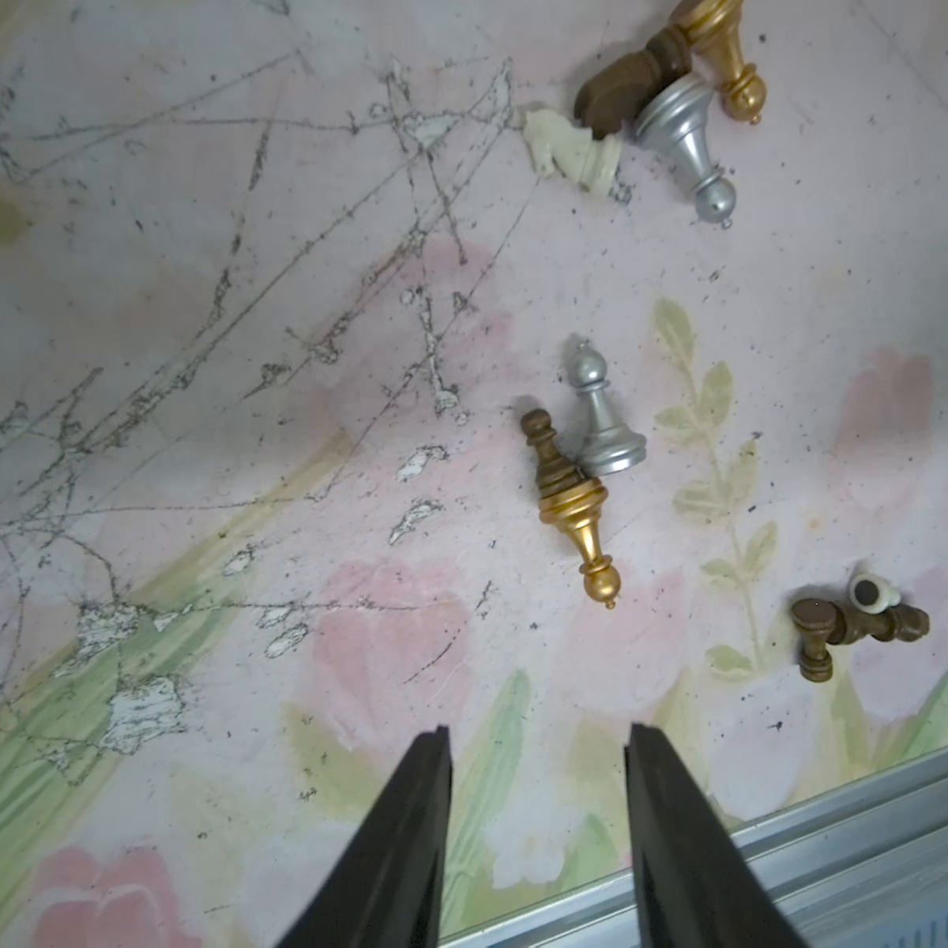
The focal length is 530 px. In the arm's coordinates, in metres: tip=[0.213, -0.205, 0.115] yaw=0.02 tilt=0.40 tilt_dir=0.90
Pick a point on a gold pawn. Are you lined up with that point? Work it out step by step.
Gold pawn: at (573, 495)
Spot straight below the gripper: (466, 565)
Offset right in the image ~ 0.033 m
Offset up in the image ~ 0.027 m
Image right, in the arm's axes = (cos(yaw), sin(yaw)) = (cos(0.02), sin(0.02)) = (1.000, 0.020)
Image up, in the arm's axes = (-sin(yaw), cos(yaw)) = (-0.020, 1.000)
Move = offset right * image right + offset up * image up = 0.033 * (1.000, 0.020) + 0.027 * (-0.020, 1.000) = (0.032, 0.028) m
New position = tip + move = (0.213, -0.205) + (0.032, 0.028) = (0.245, -0.177) m
Distance to move = sqrt(0.032**2 + 0.028**2) = 0.043 m
Lined up (within 0.02 m)? 0.043 >= 0.02, so no
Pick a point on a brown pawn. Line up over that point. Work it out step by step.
Brown pawn: at (621, 90)
Spot straight below the gripper: (466, 565)
Offset right in the image ~ 0.048 m
Offset up in the image ~ 0.143 m
Image right, in the arm's axes = (cos(yaw), sin(yaw)) = (cos(0.02), sin(0.02)) = (1.000, 0.020)
Image up, in the arm's axes = (-sin(yaw), cos(yaw)) = (-0.020, 1.000)
Move = offset right * image right + offset up * image up = 0.048 * (1.000, 0.020) + 0.143 * (-0.020, 1.000) = (0.045, 0.144) m
New position = tip + move = (0.213, -0.205) + (0.045, 0.144) = (0.258, -0.061) m
Distance to move = sqrt(0.045**2 + 0.144**2) = 0.151 m
Lined up already (within 0.02 m)? 0.151 >= 0.02, so no
